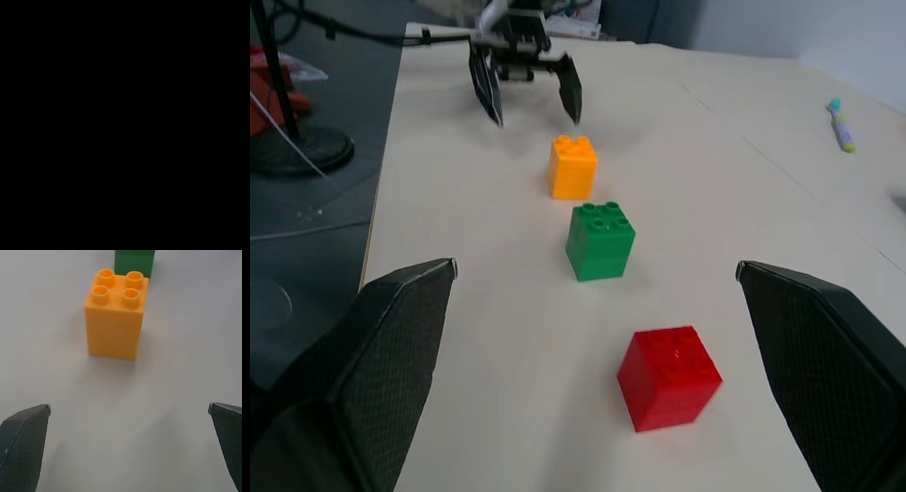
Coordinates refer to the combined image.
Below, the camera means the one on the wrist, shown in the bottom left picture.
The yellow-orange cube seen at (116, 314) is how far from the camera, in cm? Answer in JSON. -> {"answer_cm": 12.5}
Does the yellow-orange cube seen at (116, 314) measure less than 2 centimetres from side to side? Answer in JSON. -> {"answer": false}
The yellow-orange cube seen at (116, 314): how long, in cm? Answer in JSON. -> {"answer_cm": 4.8}
